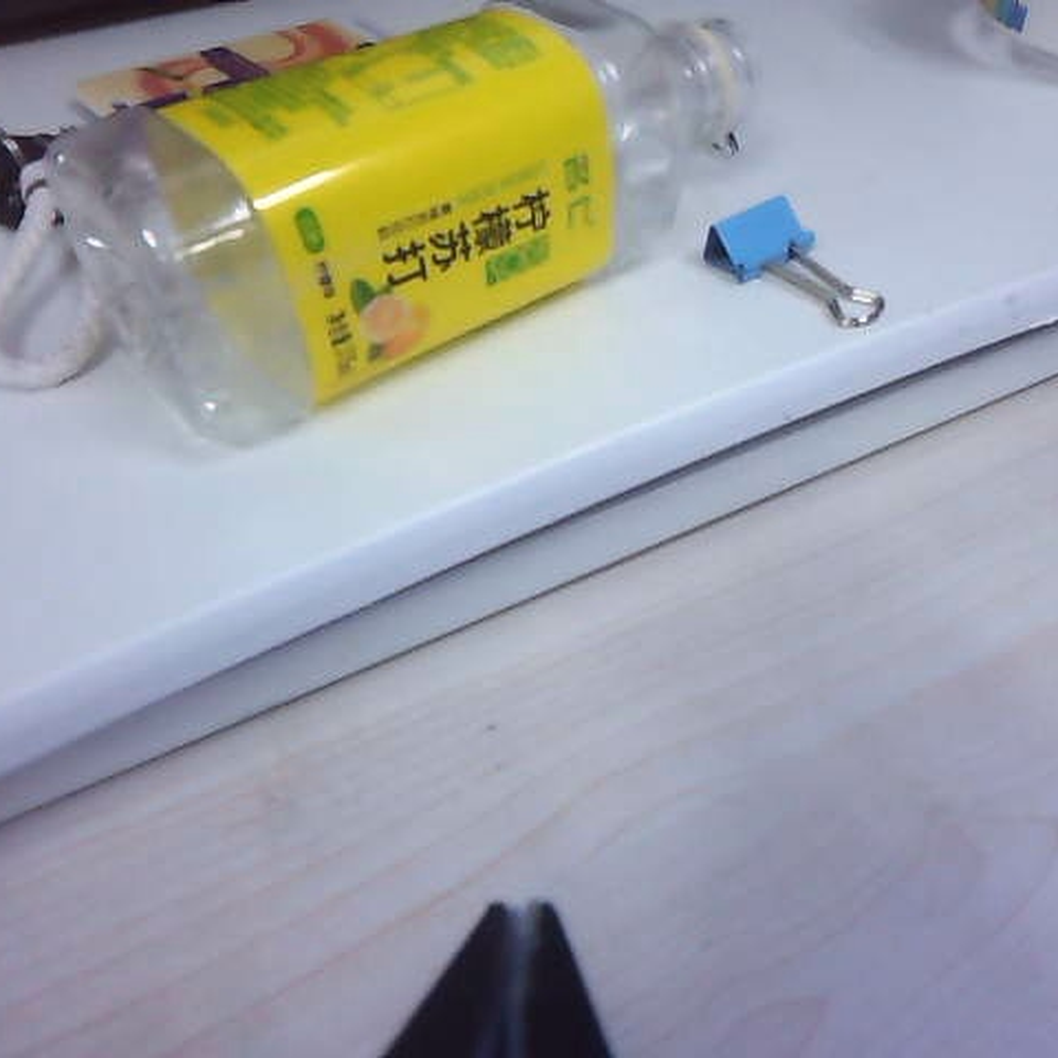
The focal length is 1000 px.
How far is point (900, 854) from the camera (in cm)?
21.1
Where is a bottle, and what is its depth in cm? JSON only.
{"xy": [300, 230], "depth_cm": 18.9}
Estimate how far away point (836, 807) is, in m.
0.218
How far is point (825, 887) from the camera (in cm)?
20.6
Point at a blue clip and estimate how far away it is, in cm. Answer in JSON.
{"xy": [761, 241], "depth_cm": 25.8}
